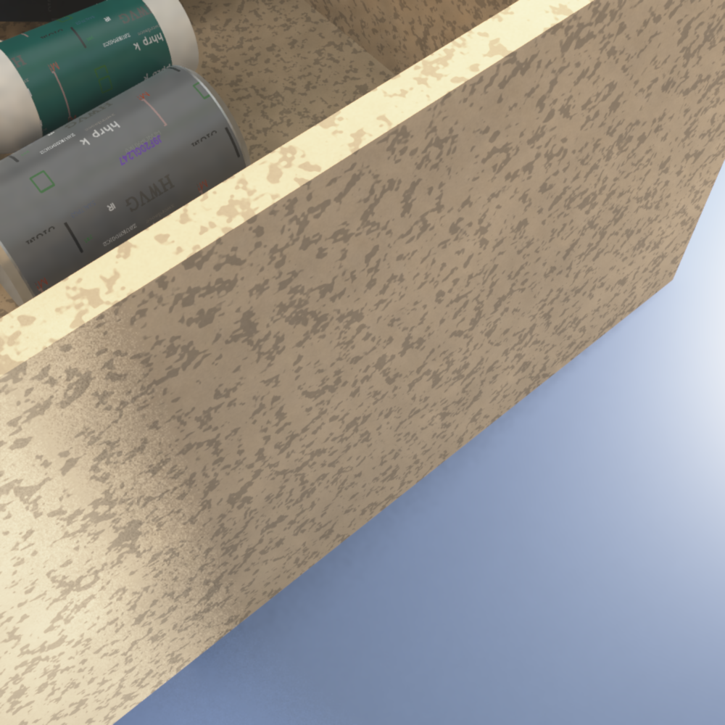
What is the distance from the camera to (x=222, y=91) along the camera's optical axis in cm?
53.5

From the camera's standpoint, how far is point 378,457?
0.366 metres

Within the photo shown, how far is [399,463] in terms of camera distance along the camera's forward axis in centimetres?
38.7

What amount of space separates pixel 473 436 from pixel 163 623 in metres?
0.157

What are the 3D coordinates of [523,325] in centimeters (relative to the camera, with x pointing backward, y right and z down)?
(-37.3, 6.0, -1.4)

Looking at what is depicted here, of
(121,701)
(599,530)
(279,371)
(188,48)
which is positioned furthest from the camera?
(188,48)

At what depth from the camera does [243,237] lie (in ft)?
0.704

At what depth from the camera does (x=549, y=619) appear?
38.8cm

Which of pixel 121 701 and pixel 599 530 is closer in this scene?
pixel 121 701

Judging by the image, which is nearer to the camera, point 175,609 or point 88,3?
point 175,609

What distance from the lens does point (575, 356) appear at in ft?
1.470

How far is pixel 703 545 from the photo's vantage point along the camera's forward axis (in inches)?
15.84

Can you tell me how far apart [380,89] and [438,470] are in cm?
22.1

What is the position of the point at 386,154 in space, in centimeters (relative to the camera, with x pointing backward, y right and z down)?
(-23.0, 0.6, -4.8)

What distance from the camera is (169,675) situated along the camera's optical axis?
375 mm

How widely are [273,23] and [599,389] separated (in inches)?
11.16

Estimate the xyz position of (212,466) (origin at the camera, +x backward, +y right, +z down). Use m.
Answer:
(-0.280, -0.042, 0.029)

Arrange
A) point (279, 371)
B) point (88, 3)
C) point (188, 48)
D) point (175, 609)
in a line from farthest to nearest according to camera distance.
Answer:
point (88, 3)
point (188, 48)
point (175, 609)
point (279, 371)

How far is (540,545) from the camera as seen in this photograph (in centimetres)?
40.3

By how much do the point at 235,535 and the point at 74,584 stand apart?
6.5 centimetres

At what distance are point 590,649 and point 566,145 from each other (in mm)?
198

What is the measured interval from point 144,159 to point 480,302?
0.181 meters
